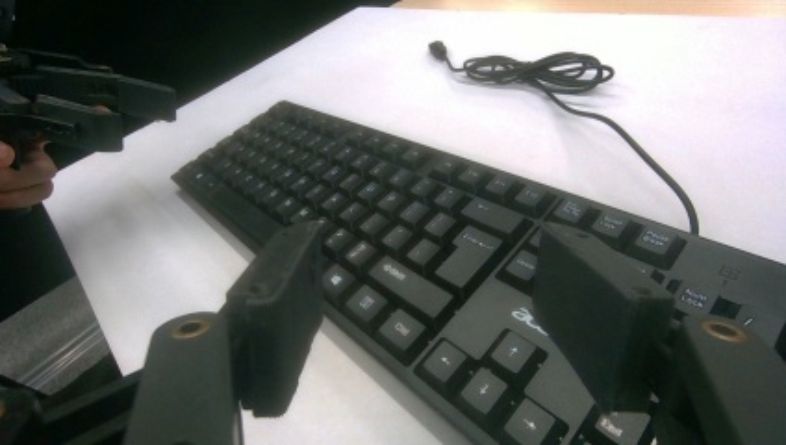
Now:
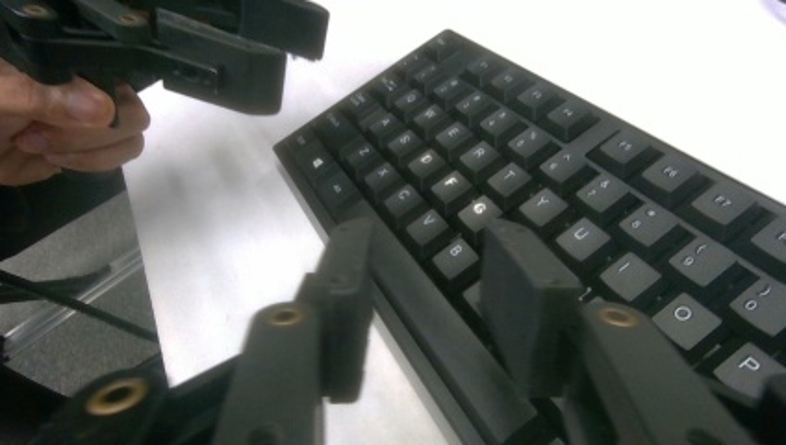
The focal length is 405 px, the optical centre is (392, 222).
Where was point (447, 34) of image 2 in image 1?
[284, 103]
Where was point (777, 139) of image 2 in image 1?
[448, 132]
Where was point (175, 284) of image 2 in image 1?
[100, 269]
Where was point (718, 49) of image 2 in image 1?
[432, 99]
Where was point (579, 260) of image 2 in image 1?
[337, 186]
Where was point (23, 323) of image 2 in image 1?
out of view
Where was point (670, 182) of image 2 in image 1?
[382, 148]
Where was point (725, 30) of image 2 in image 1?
[436, 90]
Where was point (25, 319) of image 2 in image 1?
out of view
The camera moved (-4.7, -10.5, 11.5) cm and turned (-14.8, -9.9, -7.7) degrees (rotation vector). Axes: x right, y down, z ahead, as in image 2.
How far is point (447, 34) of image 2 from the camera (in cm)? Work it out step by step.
Match in image 1: (284, 103)
Lens distortion: small
Corrected for the turn = (284, 103) rotated by (14.8, 9.9, 7.7) degrees = (374, -28)
Shift in x = 374 - 447 = -73 px
Pixels from centre = 374 - 392 = -18 px
Depth = (focal length × move right - pixels from centre × move ahead) / shift = (405 × (-4.7) - (-18) × 11.5) / (-73) = (-1903.5 - (-207)) / (-73) = -1696.5 / (-73) = 23.2 cm
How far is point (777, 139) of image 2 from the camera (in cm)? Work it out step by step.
Match in image 1: (448, 132)
Lens distortion: small
Corrected for the turn = (448, 132) rotated by (14.8, 9.9, 7.7) degrees = (553, 21)
Shift in x = 553 - 777 = -224 px
Pixels from centre = 553 - 392 = 161 px
Depth = (focal length × move right - pixels from centre × move ahead) / shift = (405 × (-4.7) - 161 × 11.5) / (-224) = (-1903.5 - 1851.5) / (-224) = -3755 / (-224) = 16.8 cm
